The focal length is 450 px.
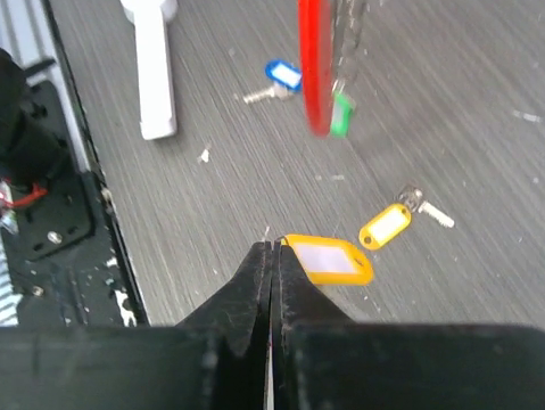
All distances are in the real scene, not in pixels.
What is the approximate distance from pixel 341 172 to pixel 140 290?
0.672ft

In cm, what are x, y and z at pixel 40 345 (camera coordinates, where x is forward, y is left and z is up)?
(3.4, 1.8, -1.1)

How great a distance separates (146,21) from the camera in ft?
1.551

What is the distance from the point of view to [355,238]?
1.227 feet

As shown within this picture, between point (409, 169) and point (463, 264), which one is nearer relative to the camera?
point (463, 264)

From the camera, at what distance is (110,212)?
1.414ft

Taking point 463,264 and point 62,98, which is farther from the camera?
point 62,98

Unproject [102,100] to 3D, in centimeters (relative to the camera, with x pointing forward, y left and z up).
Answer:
(47.3, 18.0, 11.0)

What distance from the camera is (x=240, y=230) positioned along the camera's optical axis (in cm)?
39.4

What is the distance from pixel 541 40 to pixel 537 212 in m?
0.173

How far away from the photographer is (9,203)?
1.427ft

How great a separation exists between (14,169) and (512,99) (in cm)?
44.7

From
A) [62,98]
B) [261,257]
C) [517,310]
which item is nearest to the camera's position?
[261,257]

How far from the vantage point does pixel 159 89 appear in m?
0.436

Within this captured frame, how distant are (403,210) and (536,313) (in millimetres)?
124

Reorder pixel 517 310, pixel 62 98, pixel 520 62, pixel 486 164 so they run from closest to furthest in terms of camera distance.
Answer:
pixel 517 310
pixel 486 164
pixel 520 62
pixel 62 98

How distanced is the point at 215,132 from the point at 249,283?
34.4 centimetres

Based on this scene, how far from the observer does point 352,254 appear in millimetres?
184

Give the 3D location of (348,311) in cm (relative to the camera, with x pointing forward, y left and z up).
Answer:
(35.4, -6.1, -8.4)

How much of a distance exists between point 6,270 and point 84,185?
0.347 feet

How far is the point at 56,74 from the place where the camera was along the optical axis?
48.9 cm

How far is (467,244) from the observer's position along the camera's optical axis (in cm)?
35.6

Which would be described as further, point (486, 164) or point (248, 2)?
point (248, 2)
